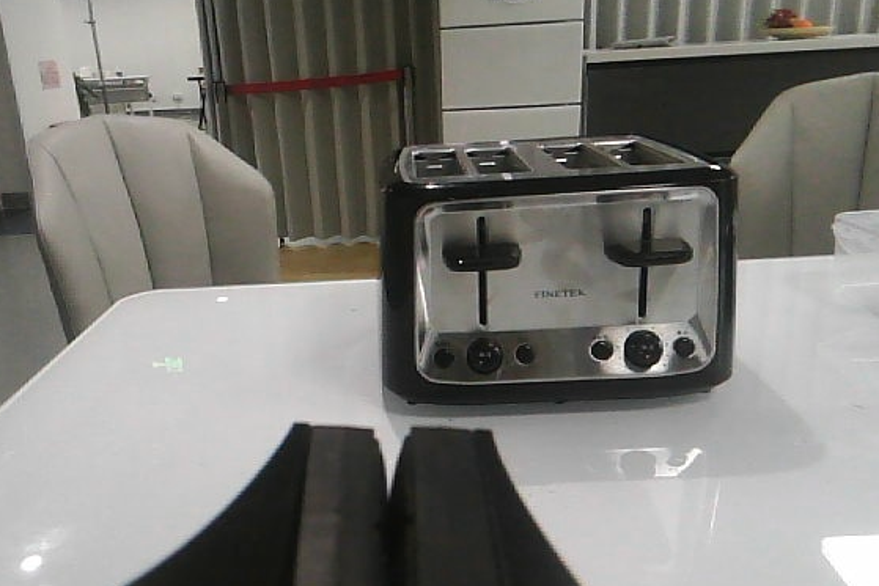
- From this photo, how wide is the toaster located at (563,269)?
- About 25.0 cm across.
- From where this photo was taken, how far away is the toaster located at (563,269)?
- Roughly 54.7 cm.
